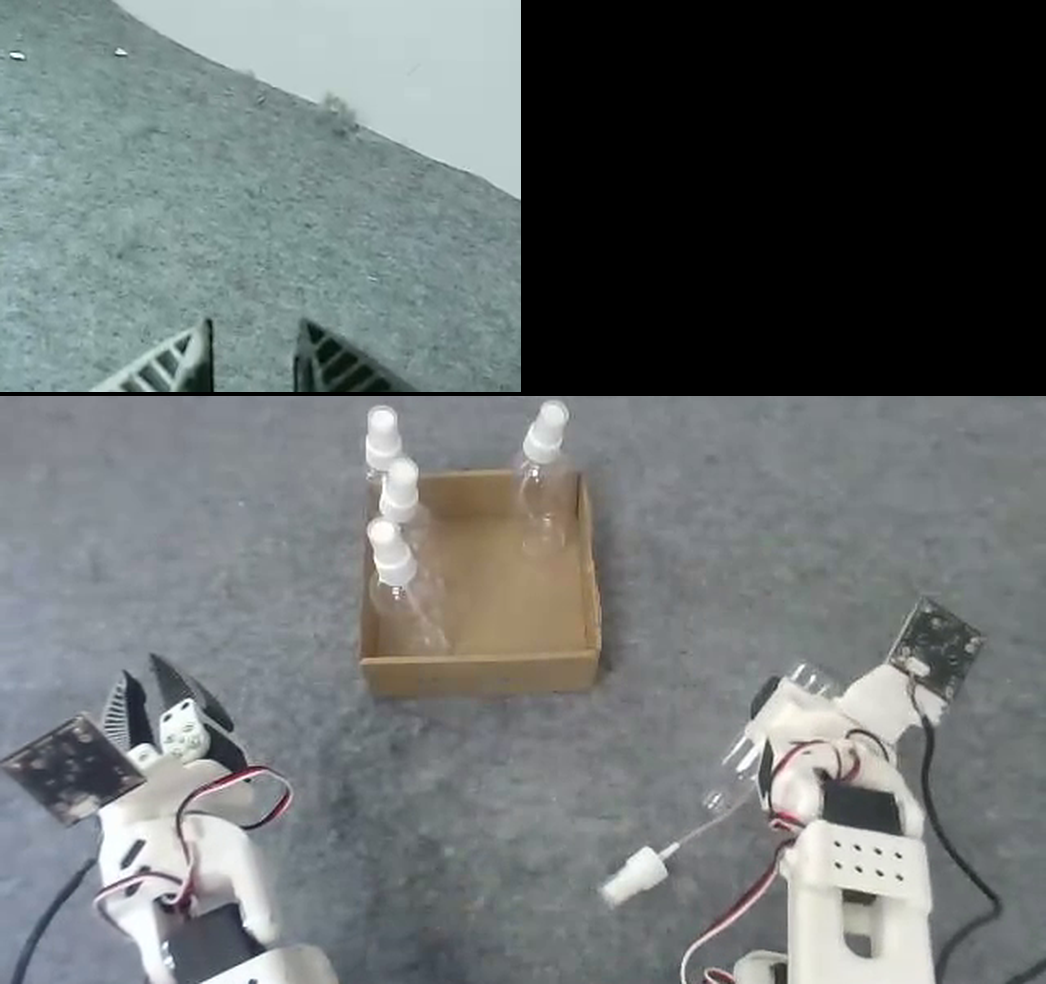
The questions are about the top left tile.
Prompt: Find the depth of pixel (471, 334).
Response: Maybe 28.8 cm.

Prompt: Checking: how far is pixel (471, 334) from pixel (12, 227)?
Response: My estimate is 18.5 cm.

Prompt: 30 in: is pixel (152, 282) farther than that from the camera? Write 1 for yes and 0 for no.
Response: 0

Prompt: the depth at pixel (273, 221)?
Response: Pixel (273, 221) sits about 32.0 cm away.

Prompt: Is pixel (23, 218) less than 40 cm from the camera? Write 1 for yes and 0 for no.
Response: 1

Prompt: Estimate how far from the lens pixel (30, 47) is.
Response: Roughly 39.8 cm from the viewpoint.

